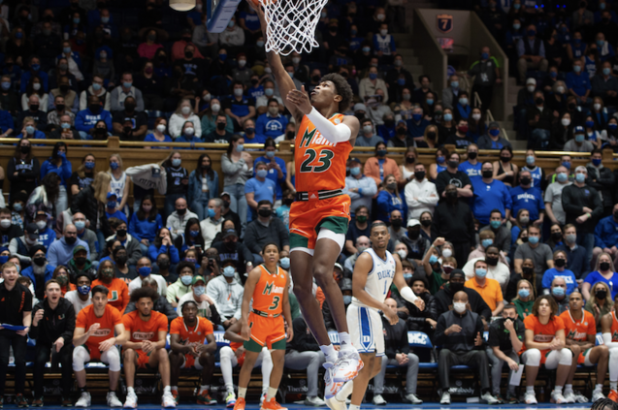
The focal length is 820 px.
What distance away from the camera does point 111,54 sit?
52.3 feet

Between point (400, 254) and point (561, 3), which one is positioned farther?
point (561, 3)

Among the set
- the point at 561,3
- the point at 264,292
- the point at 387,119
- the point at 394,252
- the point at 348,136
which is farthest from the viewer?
the point at 561,3

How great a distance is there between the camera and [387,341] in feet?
36.5

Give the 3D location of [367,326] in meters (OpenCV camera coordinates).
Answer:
(0.64, 1.32, 8.87)

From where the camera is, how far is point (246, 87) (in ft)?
52.3

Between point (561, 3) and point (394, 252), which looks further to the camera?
point (561, 3)

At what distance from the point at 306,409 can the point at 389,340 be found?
5.16 feet

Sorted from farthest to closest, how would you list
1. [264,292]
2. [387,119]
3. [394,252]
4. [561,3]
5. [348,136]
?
1. [561,3]
2. [387,119]
3. [394,252]
4. [264,292]
5. [348,136]

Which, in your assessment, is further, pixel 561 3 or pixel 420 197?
pixel 561 3

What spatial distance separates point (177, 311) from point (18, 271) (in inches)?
88.5

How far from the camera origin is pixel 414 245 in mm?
12822

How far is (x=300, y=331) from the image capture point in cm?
1121

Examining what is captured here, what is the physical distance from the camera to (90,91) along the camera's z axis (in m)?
14.8

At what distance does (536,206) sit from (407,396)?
488 cm

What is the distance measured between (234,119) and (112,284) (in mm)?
5085

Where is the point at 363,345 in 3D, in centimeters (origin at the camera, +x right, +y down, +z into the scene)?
(59, 153, 882)

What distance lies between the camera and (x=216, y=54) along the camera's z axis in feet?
53.7

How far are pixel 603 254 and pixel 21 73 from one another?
10.6m

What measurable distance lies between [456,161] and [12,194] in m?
7.29

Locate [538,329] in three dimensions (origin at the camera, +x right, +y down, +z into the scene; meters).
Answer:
(3.26, 1.76, 11.46)

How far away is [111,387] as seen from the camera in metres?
10.3

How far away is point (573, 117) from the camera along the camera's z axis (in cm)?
1653
